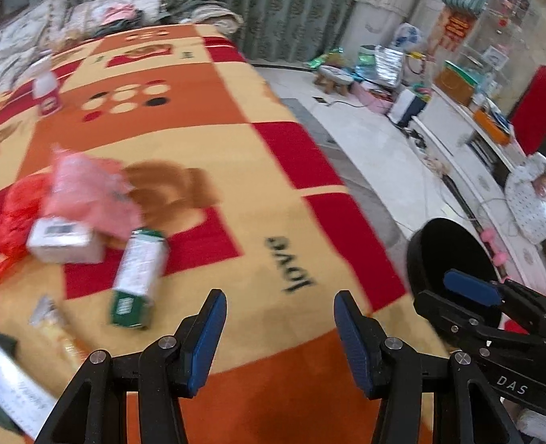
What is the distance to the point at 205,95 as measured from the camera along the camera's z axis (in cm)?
33.5

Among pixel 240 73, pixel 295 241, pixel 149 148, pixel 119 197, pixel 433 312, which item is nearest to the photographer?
pixel 433 312

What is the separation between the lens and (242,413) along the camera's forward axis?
0.419ft

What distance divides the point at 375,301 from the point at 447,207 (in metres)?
1.35

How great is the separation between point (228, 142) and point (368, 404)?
29.8 centimetres

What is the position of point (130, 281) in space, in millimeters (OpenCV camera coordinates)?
(-98, 39, 145)

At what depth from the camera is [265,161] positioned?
0.27 meters

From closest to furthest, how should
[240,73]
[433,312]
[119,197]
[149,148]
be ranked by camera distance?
[433,312] → [119,197] → [149,148] → [240,73]

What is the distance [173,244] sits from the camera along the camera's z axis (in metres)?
0.19

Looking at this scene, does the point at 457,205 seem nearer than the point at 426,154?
Yes

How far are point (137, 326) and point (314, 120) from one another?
1.39 meters

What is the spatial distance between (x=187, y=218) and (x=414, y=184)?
1325 millimetres

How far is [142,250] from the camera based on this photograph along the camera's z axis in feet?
0.53

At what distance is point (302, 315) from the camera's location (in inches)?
7.01

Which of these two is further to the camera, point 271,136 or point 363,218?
point 271,136

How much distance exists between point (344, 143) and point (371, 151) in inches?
6.94

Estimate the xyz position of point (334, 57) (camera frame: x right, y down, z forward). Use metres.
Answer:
(0.488, -1.363, 1.657)

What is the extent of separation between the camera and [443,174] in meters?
1.35

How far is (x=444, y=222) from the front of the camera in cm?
31.5

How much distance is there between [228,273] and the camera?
0.19 m

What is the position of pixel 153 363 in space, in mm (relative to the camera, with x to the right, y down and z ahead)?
(-39, 45, 64)

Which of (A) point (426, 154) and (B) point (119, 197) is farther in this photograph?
(A) point (426, 154)

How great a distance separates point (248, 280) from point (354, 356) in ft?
0.39
